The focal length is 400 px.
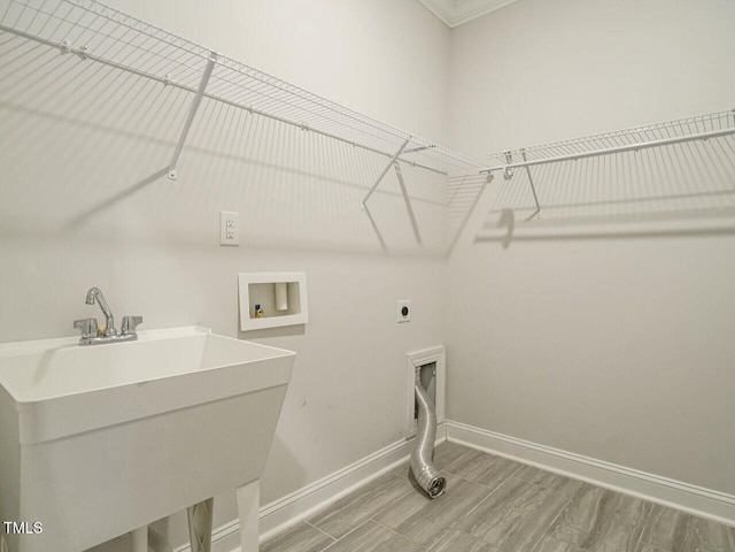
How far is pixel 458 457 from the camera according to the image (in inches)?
87.6

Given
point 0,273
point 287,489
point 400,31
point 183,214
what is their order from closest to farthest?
point 0,273, point 183,214, point 287,489, point 400,31

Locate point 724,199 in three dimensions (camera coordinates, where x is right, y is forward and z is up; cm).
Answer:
(145, 165, 31)

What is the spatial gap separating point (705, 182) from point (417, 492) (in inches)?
71.8

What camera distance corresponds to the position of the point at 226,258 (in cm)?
140

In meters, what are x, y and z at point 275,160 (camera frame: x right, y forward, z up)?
(-0.35, 1.53, 0.44)

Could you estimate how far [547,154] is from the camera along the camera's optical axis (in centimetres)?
212

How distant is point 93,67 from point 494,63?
6.52 ft

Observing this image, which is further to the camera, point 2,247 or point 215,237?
point 215,237

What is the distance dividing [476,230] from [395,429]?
47.0 inches

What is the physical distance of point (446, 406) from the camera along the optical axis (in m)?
2.47

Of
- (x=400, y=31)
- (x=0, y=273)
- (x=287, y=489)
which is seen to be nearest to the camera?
(x=0, y=273)

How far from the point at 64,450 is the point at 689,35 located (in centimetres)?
250

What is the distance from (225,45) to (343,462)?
1745 millimetres

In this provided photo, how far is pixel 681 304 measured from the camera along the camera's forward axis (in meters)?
1.74

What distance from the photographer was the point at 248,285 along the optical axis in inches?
57.4

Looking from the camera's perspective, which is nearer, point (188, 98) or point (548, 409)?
point (188, 98)

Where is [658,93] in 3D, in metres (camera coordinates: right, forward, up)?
(1.28, 1.78, 0.80)

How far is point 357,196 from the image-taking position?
1884mm

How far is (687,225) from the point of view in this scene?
1723 mm

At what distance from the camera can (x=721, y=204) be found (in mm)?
1649

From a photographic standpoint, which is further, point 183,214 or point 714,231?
point 714,231

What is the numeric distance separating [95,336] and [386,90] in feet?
5.46
